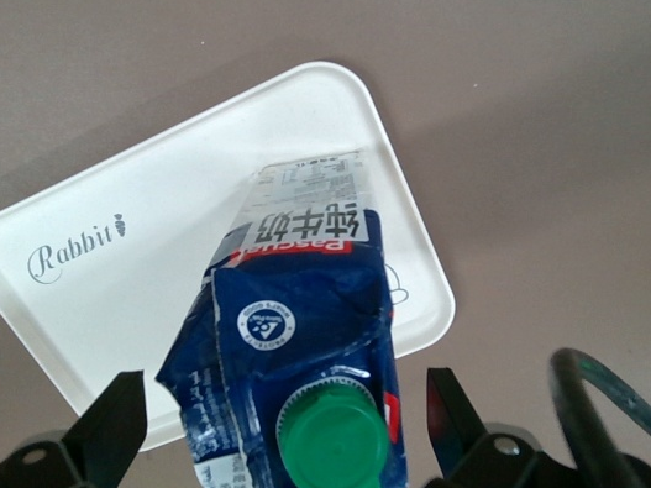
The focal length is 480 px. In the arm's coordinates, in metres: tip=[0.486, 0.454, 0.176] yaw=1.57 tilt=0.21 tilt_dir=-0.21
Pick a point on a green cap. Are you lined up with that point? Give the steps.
Green cap: pixel (332, 429)
Going straight down, the gripper lands at: (286, 377)
Error right in the image: about 0.016 m
Error up in the image: about 0.017 m, ignoring height (the point only appears below the landing spot because of the viewpoint)
Image right, in the arm's axes = (cos(yaw), sin(yaw)) = (cos(1.57), sin(1.57)) = (0.001, 1.000)
Image up, in the arm's axes = (-sin(yaw), cos(yaw)) = (-1.000, 0.001)
Move = error right * image right + error up * image up = 0.016 * (0.001, 1.000) + 0.017 * (-1.000, 0.001) = (-0.017, 0.016) m
Goal = tip + move = (0.486, 0.454) + (-0.017, 0.016) = (0.469, 0.470) m
Distance to move = sqrt((-0.017)^2 + 0.016^2) = 0.023 m
Lined up (within 0.02 m)? 0.023 >= 0.02, so no
